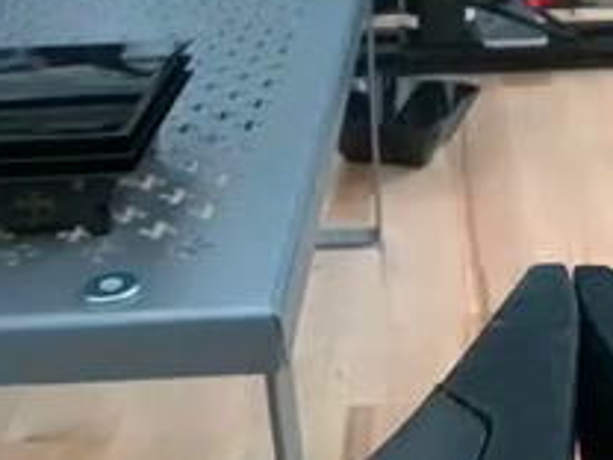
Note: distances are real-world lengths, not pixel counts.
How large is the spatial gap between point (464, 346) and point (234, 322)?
272 millimetres

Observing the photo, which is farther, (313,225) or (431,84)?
(431,84)

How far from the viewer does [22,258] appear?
0.192 meters

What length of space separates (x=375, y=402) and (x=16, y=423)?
14.2cm

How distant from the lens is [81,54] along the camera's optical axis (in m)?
0.233

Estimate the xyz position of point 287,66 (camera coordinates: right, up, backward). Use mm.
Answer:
(-5, 47, -282)

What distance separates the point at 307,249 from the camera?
0.657 feet

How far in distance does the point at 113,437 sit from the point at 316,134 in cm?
20.9

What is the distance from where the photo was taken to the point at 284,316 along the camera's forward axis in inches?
6.72

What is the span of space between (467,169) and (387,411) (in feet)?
0.766

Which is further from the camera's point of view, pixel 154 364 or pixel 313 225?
pixel 313 225

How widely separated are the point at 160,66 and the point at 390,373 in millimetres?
227

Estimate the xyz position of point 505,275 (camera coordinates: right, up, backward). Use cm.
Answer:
(9.9, -2.3, -47.2)

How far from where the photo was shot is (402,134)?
601 mm

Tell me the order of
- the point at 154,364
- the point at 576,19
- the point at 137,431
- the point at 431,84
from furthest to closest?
the point at 576,19 → the point at 431,84 → the point at 137,431 → the point at 154,364

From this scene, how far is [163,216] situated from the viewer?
201mm

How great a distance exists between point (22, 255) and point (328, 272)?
1.026 ft

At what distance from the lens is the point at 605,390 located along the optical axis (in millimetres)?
82

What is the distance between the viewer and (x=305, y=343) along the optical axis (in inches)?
17.60

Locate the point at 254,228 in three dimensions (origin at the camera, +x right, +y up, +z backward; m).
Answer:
(-0.009, 0.001, -0.193)

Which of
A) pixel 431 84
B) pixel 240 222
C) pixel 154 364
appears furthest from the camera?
pixel 431 84

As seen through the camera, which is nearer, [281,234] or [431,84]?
[281,234]

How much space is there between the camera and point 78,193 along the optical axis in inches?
7.40
